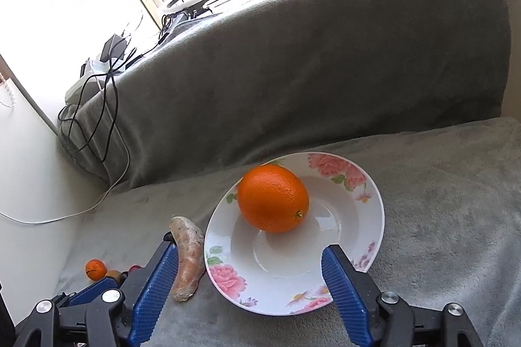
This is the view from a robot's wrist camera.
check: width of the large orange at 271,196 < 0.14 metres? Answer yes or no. Yes
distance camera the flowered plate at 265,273 ~0.229 metres
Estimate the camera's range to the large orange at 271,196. ~0.222 metres
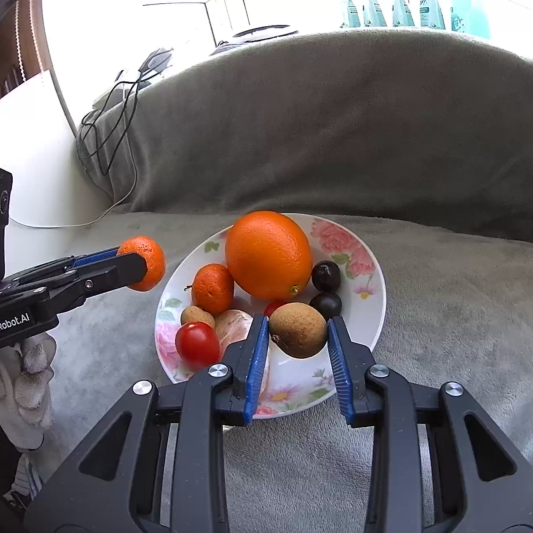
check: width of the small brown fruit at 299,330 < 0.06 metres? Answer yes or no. Yes
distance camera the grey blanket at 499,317 ~0.149 metres
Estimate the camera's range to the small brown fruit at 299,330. ~0.111 metres
